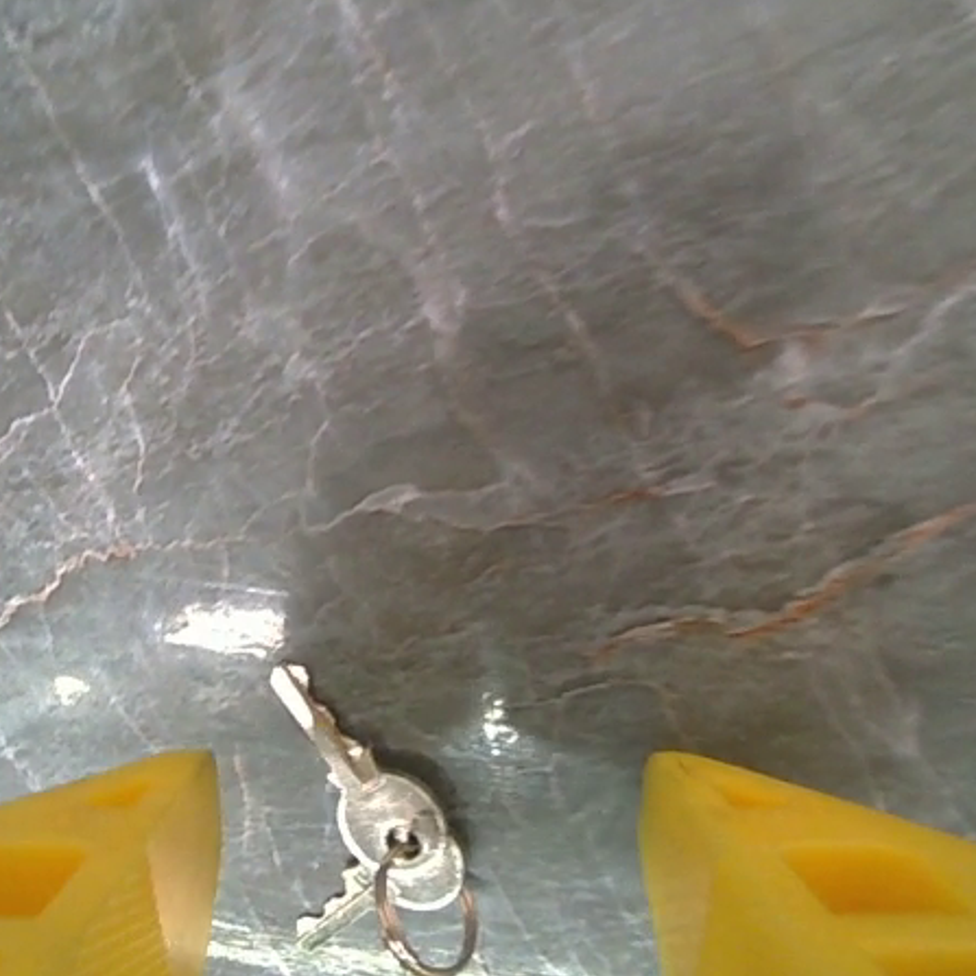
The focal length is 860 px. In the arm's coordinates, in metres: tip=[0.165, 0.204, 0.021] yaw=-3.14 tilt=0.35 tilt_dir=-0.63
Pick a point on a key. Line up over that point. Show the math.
Key: pixel (346, 767)
Where the gripper would land: (455, 747)
Offset right in the image: about -0.014 m
Offset up in the image: about -0.005 m
Image right, in the arm's axes = (cos(yaw), sin(yaw)) = (cos(-3.14), sin(-3.14)) = (-1.000, -0.002)
Image up, in the arm's axes = (-sin(yaw), cos(yaw)) = (0.002, -1.000)
Move = offset right * image right + offset up * image up = -0.014 * (-1.000, -0.002) + (-0.005) * (0.002, -1.000) = (0.014, 0.005) m
Target = tip + move = (0.165, 0.204) + (0.014, 0.005) = (0.179, 0.209) m
Distance to move = sqrt(0.014^2 + 0.005^2) = 0.015 m
Already lined up (within 0.02 m)? 0.015 < 0.02, so yes
